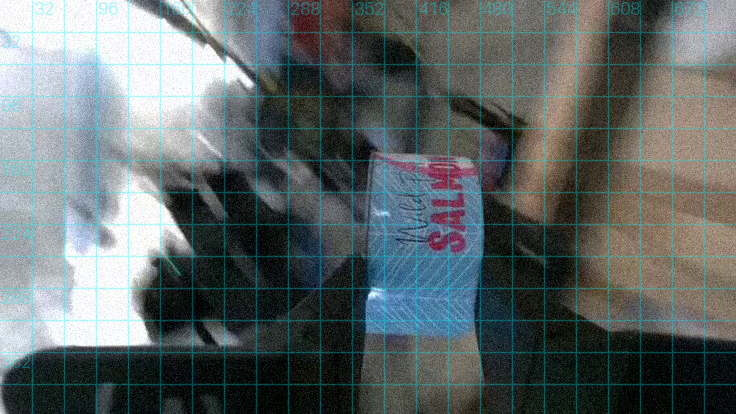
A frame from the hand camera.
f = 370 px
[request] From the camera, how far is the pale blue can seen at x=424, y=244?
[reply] 10.4cm
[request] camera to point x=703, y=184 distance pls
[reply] 36.8cm
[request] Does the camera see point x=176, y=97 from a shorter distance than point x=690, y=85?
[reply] Nope
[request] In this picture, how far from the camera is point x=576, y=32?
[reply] 55.9cm
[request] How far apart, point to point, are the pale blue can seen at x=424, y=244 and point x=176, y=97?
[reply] 221.2cm
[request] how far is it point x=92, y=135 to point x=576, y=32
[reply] 216.6cm
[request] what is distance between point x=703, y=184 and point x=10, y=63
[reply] 259.5cm
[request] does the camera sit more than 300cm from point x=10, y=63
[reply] Nope
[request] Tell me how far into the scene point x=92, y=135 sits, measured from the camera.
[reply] 187.0cm
